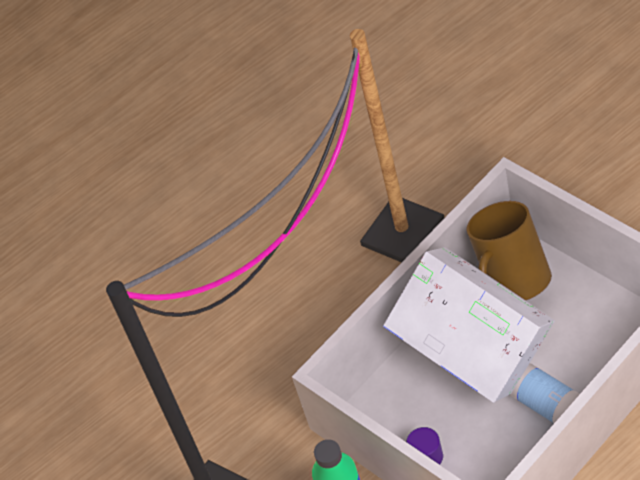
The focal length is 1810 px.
From the camera, how far is the box near (x=468, y=323)? I need it in metres. No need to be exact. Answer: Maybe 2.1 m.
From the camera, how far is the cylinder near (x=426, y=443)? I need it in metres. No need to be exact. Answer: Maybe 2.1 m.
From the camera, how far is the mug near (x=510, y=248)? I need it in metres. No need to be exact. Answer: Maybe 2.2 m.
From the camera, how far is point (x=550, y=383)? I need it in metres. No need to be exact. Answer: Maybe 2.1 m.
